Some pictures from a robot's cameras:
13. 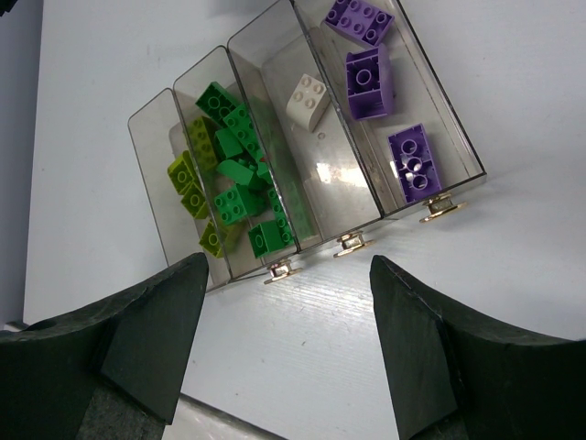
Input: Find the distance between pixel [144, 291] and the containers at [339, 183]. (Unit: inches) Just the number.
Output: 11.1
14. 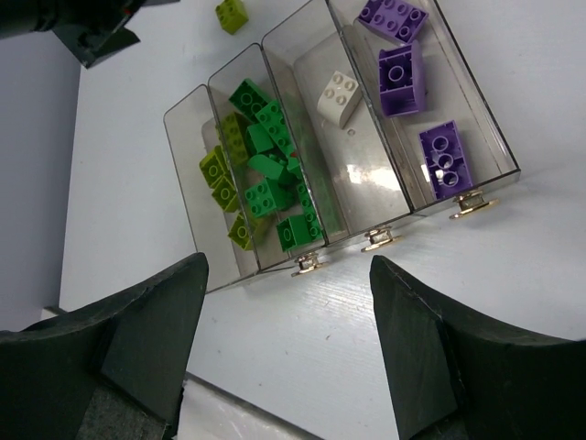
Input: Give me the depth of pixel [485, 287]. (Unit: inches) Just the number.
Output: 12.2
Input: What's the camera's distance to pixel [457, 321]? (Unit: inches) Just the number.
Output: 3.1
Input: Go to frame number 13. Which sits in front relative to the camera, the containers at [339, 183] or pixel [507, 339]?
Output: pixel [507, 339]
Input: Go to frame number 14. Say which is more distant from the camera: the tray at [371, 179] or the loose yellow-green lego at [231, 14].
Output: loose yellow-green lego
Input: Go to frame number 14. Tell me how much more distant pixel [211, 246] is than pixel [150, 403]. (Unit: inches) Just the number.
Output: 13.1
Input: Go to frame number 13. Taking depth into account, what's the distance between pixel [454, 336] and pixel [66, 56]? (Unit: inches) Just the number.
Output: 28.4
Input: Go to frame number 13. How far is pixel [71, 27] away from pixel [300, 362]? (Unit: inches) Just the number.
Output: 24.6
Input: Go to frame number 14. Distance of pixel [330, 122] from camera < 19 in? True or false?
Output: True.
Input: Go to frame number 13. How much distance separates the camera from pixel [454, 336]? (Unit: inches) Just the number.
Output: 2.7
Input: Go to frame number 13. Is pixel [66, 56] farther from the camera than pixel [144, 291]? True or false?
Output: True.
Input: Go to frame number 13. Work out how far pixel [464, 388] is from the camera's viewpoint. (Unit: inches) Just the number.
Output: 2.5
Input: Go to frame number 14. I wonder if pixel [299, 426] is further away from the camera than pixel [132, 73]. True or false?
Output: False.
